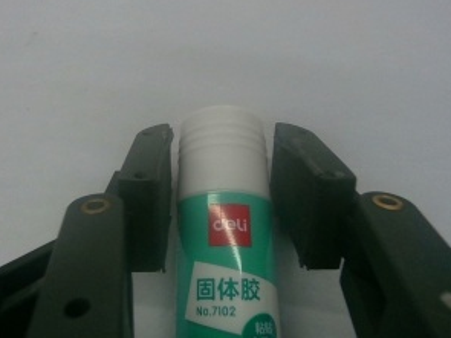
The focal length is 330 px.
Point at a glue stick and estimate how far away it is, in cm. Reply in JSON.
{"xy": [227, 291], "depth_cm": 6.9}
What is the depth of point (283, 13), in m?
0.149
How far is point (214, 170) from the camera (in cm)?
8.2
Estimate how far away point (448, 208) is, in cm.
10.9
